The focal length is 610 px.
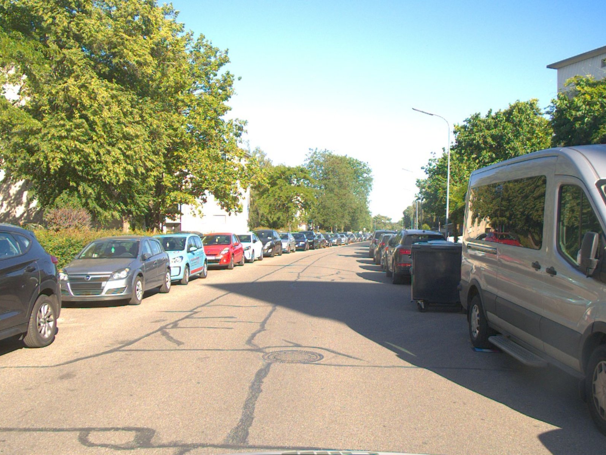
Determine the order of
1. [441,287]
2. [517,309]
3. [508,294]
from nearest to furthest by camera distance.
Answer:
[517,309]
[508,294]
[441,287]

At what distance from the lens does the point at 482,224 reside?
8568mm

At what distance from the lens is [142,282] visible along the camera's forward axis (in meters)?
13.5

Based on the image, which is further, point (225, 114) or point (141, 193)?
point (225, 114)

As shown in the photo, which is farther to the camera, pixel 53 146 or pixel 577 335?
pixel 53 146

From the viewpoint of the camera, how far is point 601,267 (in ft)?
16.5

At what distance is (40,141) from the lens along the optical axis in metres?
31.2

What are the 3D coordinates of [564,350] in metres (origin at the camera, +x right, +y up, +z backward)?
(2.46, -1.10, -5.79)

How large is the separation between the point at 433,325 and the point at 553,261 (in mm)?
4716

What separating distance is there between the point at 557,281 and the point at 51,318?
663cm

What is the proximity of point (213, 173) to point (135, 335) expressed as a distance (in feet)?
121

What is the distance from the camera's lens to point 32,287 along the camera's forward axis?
316 inches

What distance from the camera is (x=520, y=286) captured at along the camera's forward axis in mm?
6915

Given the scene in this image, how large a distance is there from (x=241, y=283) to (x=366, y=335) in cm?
976

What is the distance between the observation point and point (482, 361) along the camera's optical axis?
759 centimetres

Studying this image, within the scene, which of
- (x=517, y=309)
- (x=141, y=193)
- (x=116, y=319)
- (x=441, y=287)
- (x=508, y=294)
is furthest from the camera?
(x=141, y=193)

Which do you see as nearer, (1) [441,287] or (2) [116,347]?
(2) [116,347]

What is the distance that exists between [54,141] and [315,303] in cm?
2338

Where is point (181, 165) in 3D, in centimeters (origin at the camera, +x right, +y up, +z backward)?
(-1027, 501, -5139)

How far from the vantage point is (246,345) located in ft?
26.9

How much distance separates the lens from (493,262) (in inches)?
309

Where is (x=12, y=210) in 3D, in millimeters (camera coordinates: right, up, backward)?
(-19553, 1090, -40951)

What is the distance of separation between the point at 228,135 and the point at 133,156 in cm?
1340
